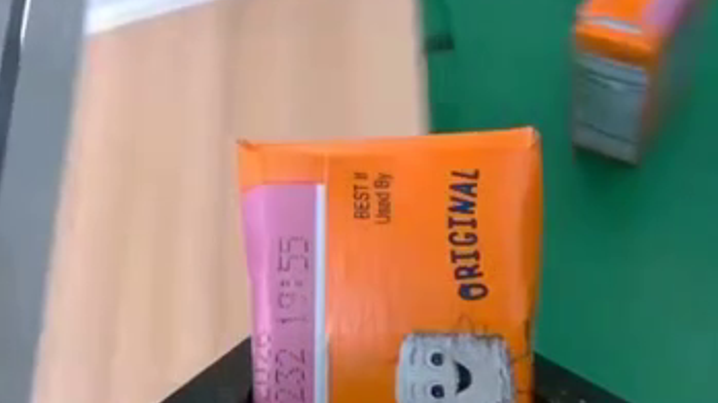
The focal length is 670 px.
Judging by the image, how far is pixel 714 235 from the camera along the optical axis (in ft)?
1.267

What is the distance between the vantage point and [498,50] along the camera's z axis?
47.6 cm

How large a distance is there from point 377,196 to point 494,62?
1.344 feet

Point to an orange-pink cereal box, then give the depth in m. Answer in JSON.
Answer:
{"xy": [400, 367], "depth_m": 0.078}

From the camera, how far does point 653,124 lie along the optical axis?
0.385 m

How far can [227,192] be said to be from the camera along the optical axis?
315 mm

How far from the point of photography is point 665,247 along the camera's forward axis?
0.391m

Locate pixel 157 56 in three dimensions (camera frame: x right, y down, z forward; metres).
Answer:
(-0.110, -0.079, 0.363)

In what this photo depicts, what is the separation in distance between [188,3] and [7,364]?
1.437 m

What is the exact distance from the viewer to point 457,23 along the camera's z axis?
0.495 m

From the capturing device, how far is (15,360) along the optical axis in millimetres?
1498

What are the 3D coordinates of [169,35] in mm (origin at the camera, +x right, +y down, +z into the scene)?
(-104, -90, 366)

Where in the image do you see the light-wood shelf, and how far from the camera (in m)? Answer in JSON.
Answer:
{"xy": [210, 181], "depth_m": 0.320}

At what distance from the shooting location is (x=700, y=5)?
34.1cm

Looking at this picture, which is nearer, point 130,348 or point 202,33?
point 130,348

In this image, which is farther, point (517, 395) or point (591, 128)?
point (591, 128)

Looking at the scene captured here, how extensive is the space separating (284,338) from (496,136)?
37 mm

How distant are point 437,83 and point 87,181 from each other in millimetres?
251

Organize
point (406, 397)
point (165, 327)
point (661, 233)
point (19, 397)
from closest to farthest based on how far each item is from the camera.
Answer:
point (406, 397), point (165, 327), point (661, 233), point (19, 397)
